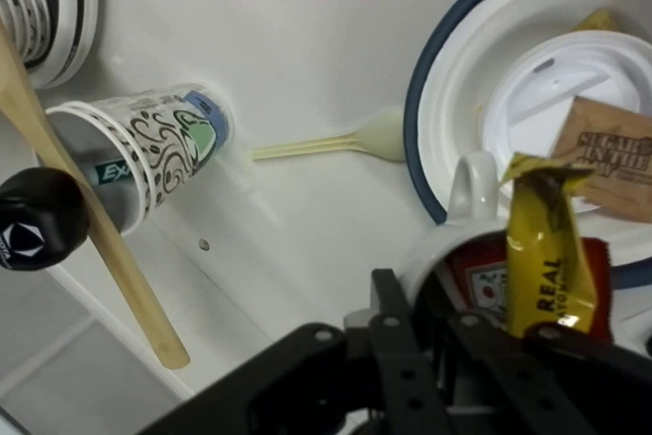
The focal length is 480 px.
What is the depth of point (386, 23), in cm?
29.8
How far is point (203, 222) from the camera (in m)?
0.458
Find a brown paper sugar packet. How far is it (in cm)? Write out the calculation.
Pixel: (628, 157)
Endpoints: (604, 214), (637, 114)
Apparent size = √((637 − 604)² + (214 − 114)²) = 105 px
Actual size ≈ 5.3 cm
Depth = focal length × actual size / apparent size = 480 × 5.3 / 105 = 24.2 cm
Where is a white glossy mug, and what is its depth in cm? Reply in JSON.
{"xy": [431, 248], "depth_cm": 16.2}
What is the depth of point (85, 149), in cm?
33.3
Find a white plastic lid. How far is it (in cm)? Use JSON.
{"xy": [605, 73], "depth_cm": 24.7}
